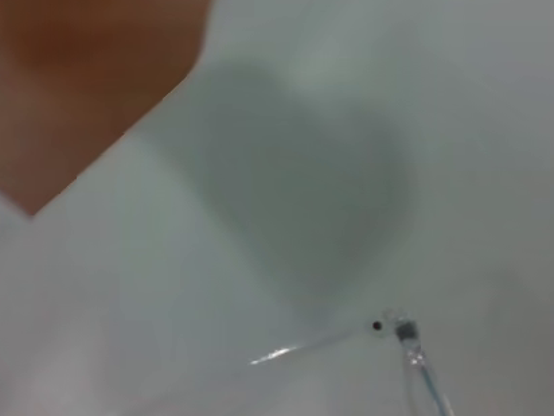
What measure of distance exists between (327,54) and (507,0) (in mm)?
101

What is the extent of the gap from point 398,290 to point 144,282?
10.6 cm

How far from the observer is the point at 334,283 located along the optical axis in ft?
1.117

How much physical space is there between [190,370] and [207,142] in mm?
97

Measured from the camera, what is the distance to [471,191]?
364 mm

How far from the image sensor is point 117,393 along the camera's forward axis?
1.038 feet

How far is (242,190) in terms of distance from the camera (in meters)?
0.348

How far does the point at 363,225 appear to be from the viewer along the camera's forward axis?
351 millimetres

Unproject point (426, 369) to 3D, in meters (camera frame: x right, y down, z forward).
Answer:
(0.062, 0.066, 0.334)

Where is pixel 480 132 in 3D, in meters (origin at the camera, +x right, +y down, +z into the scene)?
(0.094, -0.035, 0.374)

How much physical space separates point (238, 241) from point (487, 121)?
13.1 centimetres

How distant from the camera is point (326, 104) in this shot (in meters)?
0.365

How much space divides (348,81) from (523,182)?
0.092 m

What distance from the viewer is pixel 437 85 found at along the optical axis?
377 mm

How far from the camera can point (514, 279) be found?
1.155ft

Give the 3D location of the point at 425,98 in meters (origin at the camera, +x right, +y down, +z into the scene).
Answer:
(0.069, -0.050, 0.374)

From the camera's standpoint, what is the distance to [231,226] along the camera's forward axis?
13.48 inches

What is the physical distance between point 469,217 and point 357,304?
6.7cm
